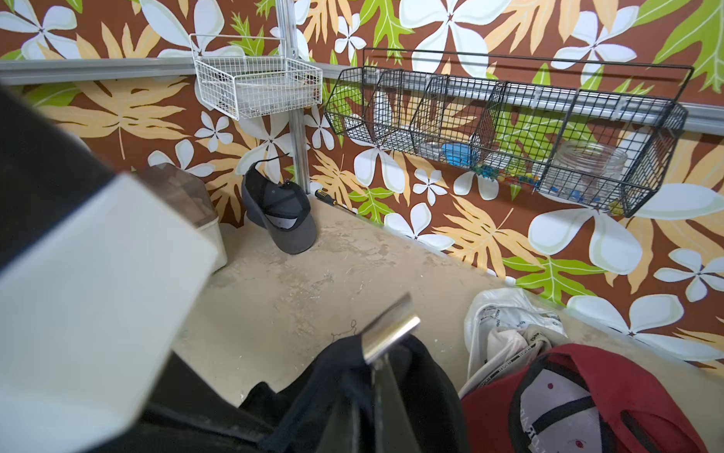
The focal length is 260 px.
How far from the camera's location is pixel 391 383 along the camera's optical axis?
3.11 inches

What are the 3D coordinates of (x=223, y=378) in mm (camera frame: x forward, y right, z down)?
(443, -235, 240)

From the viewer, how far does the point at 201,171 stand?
2.318ft

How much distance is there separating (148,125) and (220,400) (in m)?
0.69

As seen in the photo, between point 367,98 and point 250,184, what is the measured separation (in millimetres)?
398

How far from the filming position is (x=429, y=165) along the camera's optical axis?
26.30 inches

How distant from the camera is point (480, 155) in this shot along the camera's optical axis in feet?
1.56

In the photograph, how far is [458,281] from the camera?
2.084 ft

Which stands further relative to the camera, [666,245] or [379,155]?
[379,155]

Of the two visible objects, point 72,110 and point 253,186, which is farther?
point 253,186

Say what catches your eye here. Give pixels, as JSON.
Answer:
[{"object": "silver buckle", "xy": [389, 334]}]

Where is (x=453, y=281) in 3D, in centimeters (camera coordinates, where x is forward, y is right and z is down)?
(63.2, 22.3, 12.4)

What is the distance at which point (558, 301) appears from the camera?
0.61 m

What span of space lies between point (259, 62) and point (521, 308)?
0.82m

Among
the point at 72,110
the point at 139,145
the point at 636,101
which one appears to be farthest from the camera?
the point at 139,145

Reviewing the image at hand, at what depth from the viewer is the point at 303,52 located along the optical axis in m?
0.76

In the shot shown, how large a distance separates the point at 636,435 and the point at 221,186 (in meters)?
0.94

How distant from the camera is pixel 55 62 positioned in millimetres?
427
